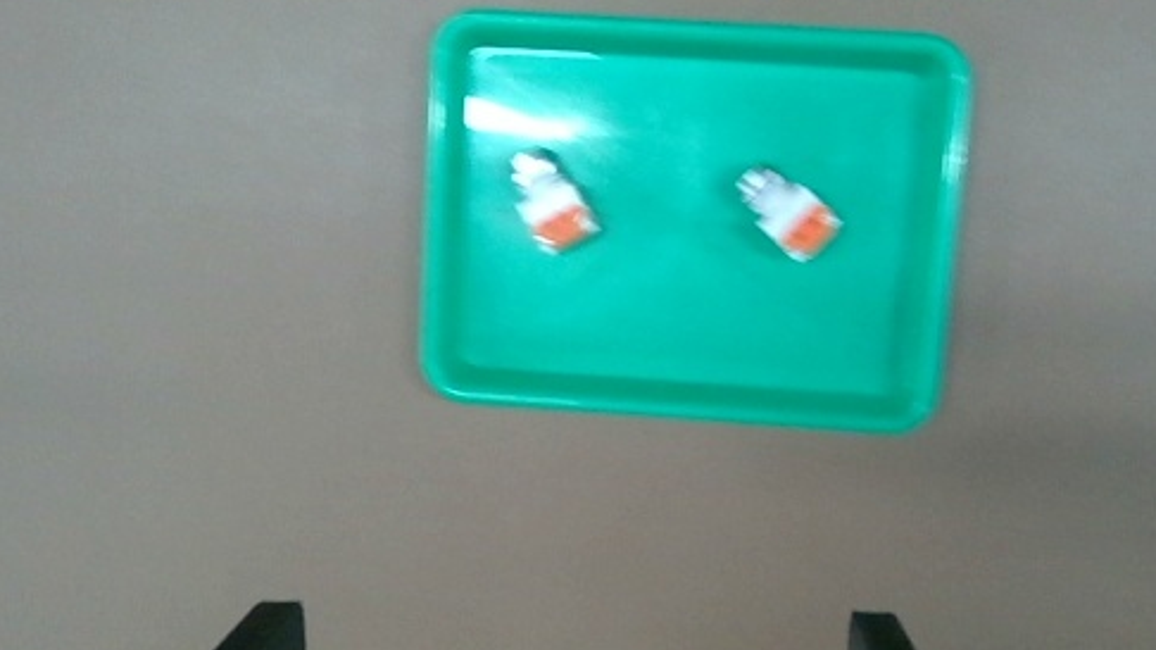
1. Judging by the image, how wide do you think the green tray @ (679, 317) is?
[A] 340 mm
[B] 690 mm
A
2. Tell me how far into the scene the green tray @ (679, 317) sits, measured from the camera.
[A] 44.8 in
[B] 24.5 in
B
